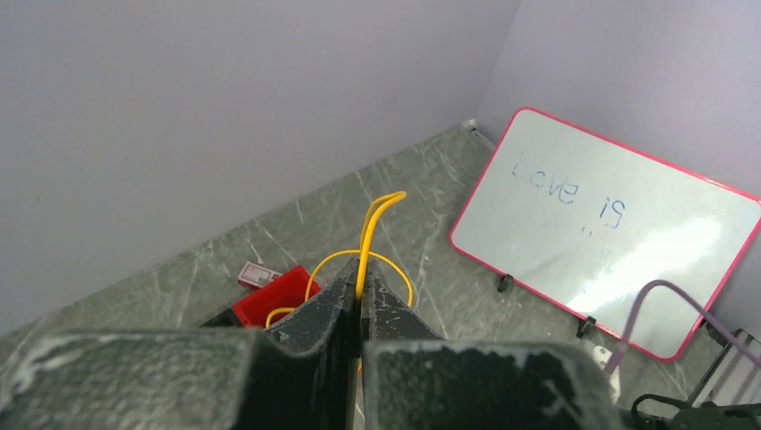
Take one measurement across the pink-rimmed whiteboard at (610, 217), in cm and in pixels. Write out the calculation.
Real size ≈ 29.6 cm
Endpoints: (563, 307), (645, 154)
Size in the image = √((645 − 563)² + (307 − 154)²) = 174 px
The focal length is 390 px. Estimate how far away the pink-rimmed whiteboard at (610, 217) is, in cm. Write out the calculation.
Distance from the camera = focal length × real size / size in the image = 390 × 29.6 / 174 = 66.3 cm
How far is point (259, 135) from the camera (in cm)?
62.1
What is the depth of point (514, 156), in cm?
71.5
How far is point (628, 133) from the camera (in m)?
0.73
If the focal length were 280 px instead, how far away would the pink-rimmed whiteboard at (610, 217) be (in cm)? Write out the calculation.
Distance from the camera = focal length × real size / size in the image = 280 × 29.6 / 174 = 47.6 cm
